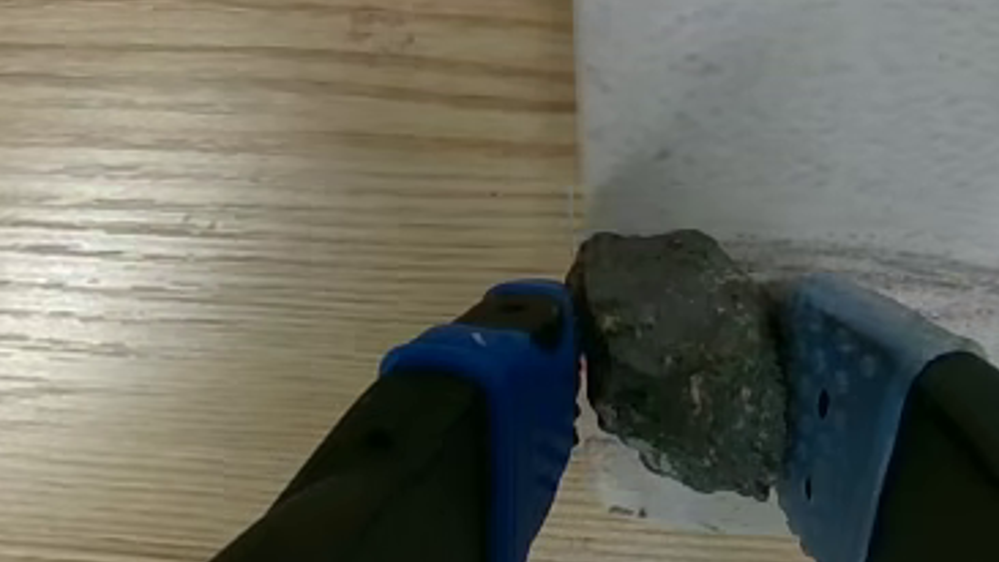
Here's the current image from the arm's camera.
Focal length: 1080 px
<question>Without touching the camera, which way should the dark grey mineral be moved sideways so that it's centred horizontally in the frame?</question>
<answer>Left</answer>
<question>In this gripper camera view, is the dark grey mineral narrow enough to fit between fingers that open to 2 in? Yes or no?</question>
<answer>Yes</answer>
